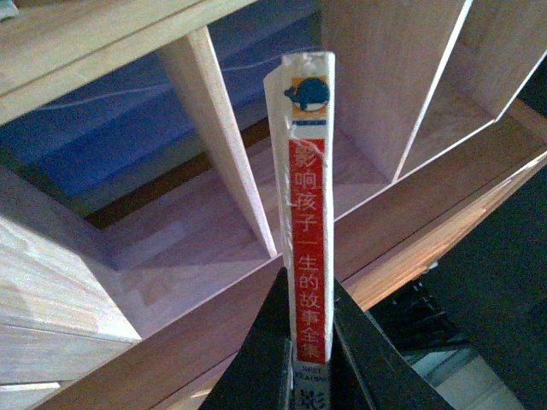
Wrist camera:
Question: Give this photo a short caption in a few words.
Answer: Gripper holding item by wooden shelves

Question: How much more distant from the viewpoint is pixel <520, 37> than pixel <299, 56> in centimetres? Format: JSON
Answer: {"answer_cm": 63.5}

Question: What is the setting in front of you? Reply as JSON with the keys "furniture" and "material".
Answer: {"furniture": "shelving unit", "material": "wood"}

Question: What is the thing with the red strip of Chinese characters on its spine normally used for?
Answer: It is a book, which is normally used for reading.

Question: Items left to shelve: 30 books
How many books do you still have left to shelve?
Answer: I still have 30 books left to shelve.

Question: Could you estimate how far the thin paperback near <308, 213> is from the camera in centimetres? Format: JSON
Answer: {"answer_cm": 6.8}

